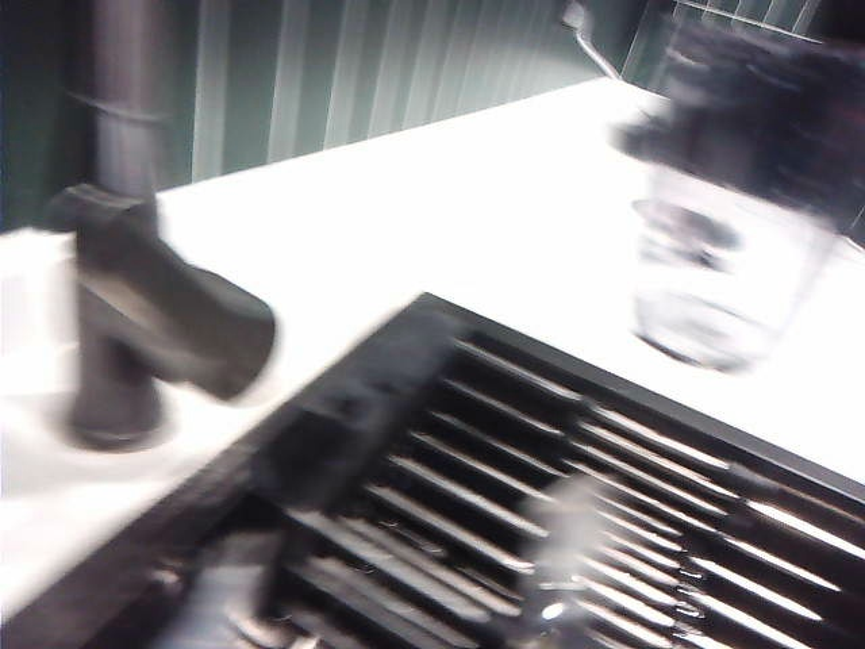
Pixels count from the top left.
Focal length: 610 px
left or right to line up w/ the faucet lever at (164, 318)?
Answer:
left
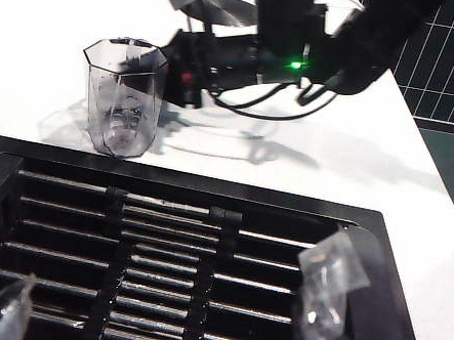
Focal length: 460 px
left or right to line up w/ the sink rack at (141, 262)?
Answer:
left
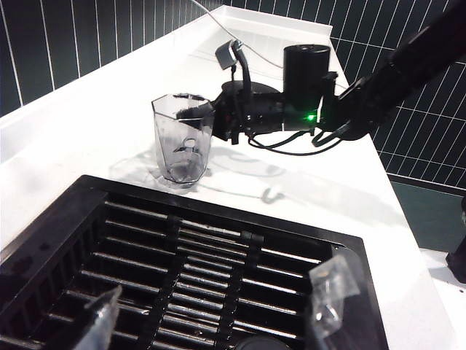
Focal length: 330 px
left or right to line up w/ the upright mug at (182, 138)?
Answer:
left
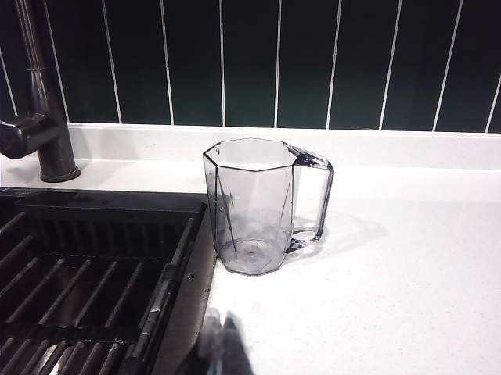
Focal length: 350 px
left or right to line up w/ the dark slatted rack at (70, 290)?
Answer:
left
